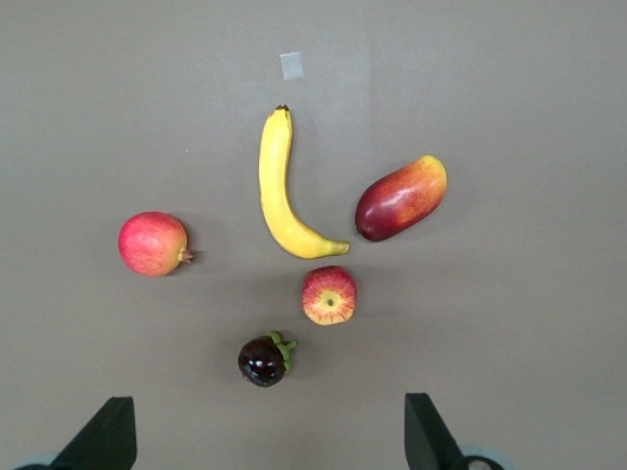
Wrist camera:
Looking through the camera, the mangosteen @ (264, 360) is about 54.3 centimetres away.
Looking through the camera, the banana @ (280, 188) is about 53.5 centimetres away.
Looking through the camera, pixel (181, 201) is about 56.9 centimetres away.
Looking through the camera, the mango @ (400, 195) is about 50.8 centimetres away.
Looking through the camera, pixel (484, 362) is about 59.5 centimetres away.
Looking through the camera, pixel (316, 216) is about 56.9 centimetres away.
